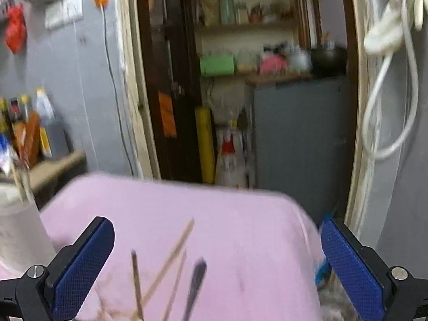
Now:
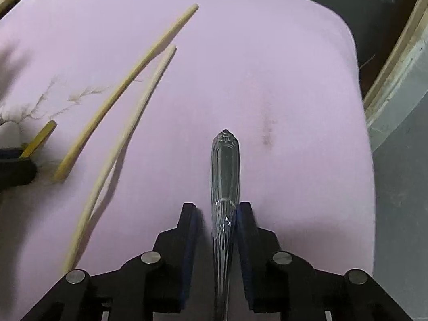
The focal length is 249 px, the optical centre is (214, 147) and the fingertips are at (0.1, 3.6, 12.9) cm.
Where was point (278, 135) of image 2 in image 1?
[249, 287]
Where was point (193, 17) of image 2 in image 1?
[193, 229]
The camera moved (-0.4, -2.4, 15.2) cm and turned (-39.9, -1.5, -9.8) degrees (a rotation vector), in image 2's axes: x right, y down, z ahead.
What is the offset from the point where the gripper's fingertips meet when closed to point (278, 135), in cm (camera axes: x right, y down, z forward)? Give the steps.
Same point in image 1: (249, 287)
Lens distortion: too large to triangulate
Estimated depth ≈ 14.1 cm
Right of the camera = (x - centre x) · depth / focal length = (278 - 214) · 14.1 / 249 = 3.6 cm
Down from the camera = (y - centre y) · depth / focal length = (135 - 147) · 14.1 / 249 = -0.7 cm
Offset = (right, down, depth) - fingertips = (3.6, -0.7, 14.1) - (0.1, 3.6, 12.9) = (3.5, -4.3, 1.2) cm
Between the fingers? no
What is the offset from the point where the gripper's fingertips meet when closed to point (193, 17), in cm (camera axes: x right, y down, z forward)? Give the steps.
Same point in image 1: (193, 229)
Lens distortion: too large to triangulate
Estimated depth ≈ 20.5 cm
Right of the camera ≈ -2.0 cm
Down from the camera ≈ -11.9 cm
Offset = (right, down, depth) - fingertips = (-2.0, -11.9, 20.5) - (0.1, 3.6, 12.9) = (-2.1, -15.5, 7.6) cm
Between the fingers? no
